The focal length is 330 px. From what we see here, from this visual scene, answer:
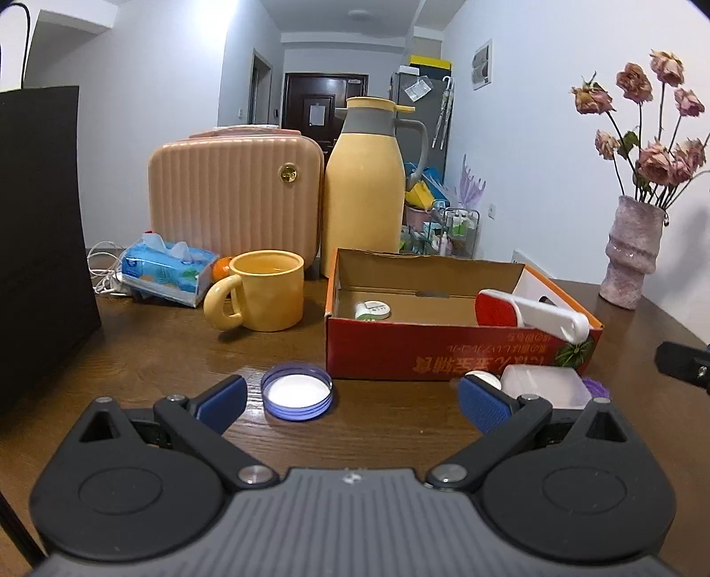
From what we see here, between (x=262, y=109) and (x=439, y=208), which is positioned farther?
(x=262, y=109)

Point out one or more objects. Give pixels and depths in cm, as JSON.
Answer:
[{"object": "table", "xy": [155, 355], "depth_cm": 32.9}, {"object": "blue-rimmed lid", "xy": [296, 389], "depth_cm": 30.5}]

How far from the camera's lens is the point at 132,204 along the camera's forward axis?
2.498 m

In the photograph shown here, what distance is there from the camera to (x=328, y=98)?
13.360 ft

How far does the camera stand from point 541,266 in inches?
51.31

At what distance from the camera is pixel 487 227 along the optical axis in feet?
6.230

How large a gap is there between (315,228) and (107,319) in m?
0.360

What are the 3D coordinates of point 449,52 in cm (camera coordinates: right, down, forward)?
(95.5, -244.4, 255.8)

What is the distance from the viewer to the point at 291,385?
310mm

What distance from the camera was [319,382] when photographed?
1.037 ft

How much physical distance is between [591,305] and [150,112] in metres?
3.208

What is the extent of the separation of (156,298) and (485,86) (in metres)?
2.312

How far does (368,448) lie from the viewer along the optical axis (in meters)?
0.249

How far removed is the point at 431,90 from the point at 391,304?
9.442 ft

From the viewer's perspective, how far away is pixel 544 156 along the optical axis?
123.3cm

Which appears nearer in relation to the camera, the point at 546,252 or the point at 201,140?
the point at 201,140

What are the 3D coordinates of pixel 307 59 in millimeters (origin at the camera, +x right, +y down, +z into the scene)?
(-658, -3344, 3780)

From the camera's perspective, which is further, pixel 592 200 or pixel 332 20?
pixel 332 20
